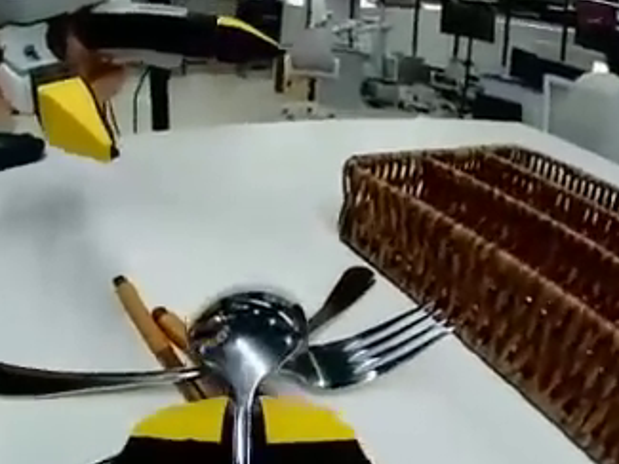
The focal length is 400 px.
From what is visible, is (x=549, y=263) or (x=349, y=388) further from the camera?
(x=549, y=263)

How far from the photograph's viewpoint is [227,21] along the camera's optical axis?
22.8 centimetres

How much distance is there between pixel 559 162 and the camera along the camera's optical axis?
0.345m

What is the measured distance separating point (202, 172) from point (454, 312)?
27.6cm

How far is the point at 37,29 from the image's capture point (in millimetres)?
166

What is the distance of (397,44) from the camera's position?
5.228 metres

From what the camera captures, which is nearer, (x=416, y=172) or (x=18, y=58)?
(x=18, y=58)

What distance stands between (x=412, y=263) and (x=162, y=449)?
168mm

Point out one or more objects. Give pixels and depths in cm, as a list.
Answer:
- spoon (244, 331): 14.1 cm
- wicker tray (560, 299): 13.9 cm
- fork (374, 345): 18.2 cm

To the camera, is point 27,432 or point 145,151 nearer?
point 27,432

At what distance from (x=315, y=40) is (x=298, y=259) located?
4408 mm

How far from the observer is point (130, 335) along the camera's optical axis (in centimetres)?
17.1

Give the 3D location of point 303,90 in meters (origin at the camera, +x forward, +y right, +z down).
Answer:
(4.282, -0.029, -1.563)

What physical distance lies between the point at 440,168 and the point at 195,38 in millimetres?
195

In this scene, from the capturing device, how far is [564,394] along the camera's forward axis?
0.137 meters

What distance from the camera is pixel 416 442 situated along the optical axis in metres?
0.140

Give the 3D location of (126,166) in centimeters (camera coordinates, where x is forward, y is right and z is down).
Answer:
(38.0, -18.6, -6.8)

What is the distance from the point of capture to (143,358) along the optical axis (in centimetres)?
15.9
